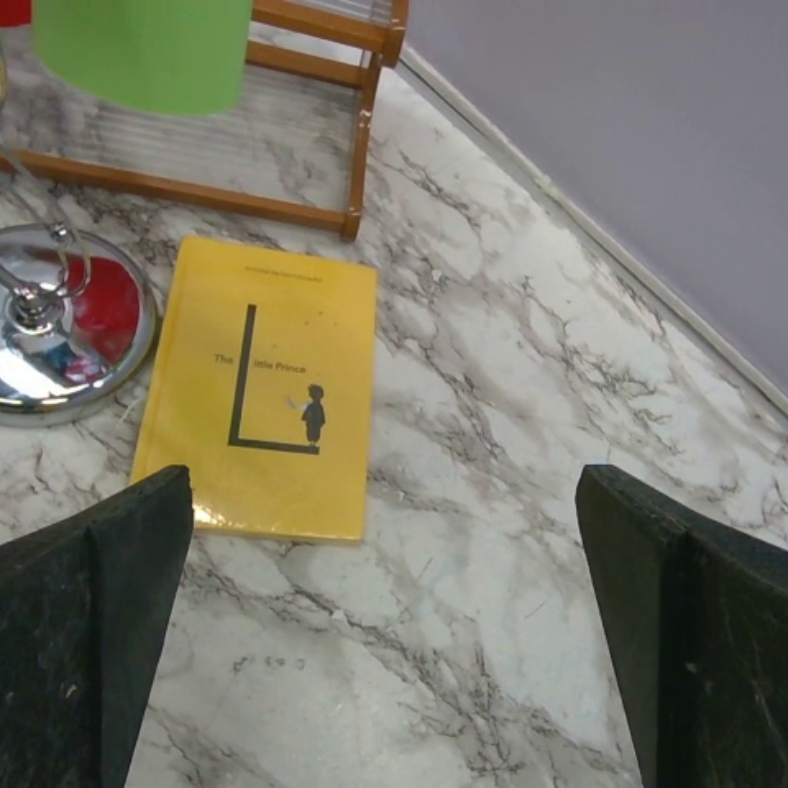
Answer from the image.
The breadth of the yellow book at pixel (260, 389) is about 14.8 cm.
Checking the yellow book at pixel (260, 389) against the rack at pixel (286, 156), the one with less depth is the yellow book.
